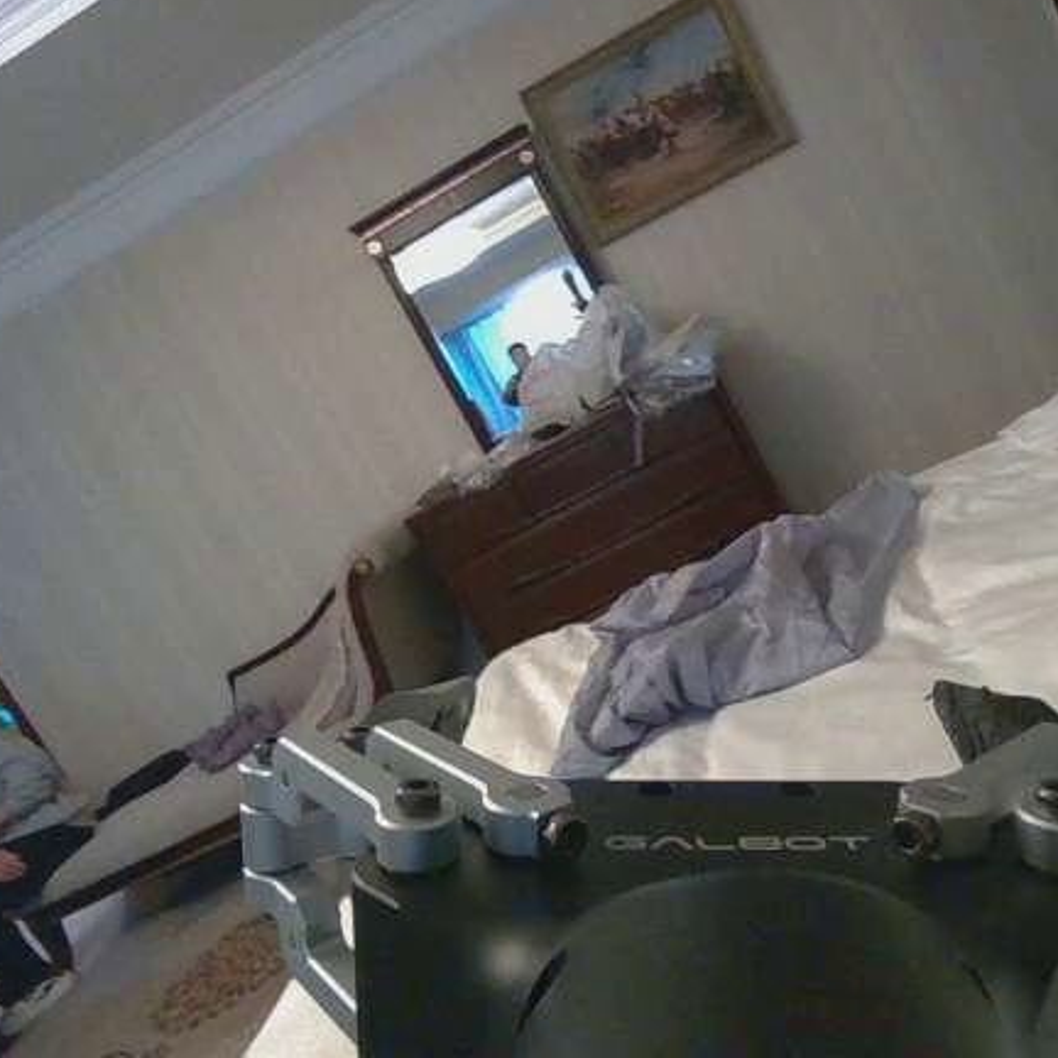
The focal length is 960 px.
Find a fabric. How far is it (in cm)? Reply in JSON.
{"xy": [731, 628], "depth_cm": 113.6}
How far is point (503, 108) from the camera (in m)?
3.478
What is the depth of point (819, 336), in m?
3.542
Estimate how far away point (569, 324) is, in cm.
357.1
